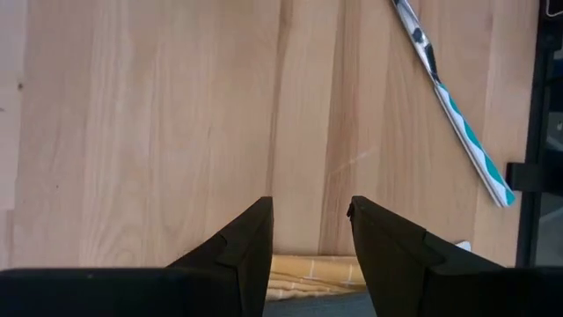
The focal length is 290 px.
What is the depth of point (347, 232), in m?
0.241
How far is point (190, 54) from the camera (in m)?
0.223
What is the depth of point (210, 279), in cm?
4.8
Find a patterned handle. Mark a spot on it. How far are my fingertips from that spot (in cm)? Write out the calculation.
Where the fingertips would meet: pixel (310, 211), depth ~ 11.0 cm
Patterned handle: pixel (499, 189), depth ~ 24.3 cm
Forward = object depth - fingertip depth = 24.3 - 11.0 = 13.3 cm
Right of the fingertips ~ 17.5 cm
Down from the fingertips ~ 0.5 cm
Distance = sqrt(forward**2 + right**2 + down**2) = sqrt(13.3**2 + 17.5**2 + 0.5**2) = 22.0 cm
